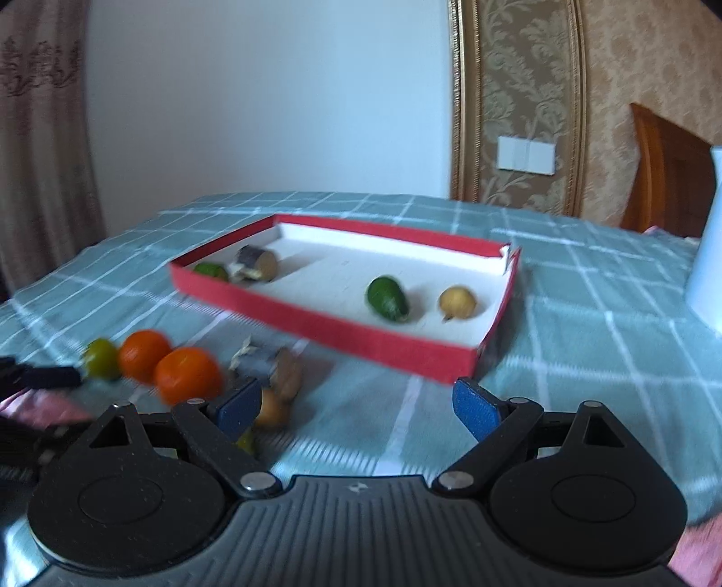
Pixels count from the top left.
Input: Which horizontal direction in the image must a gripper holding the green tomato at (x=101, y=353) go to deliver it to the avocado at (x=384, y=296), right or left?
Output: right
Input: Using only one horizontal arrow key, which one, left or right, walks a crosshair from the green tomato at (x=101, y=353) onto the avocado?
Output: right
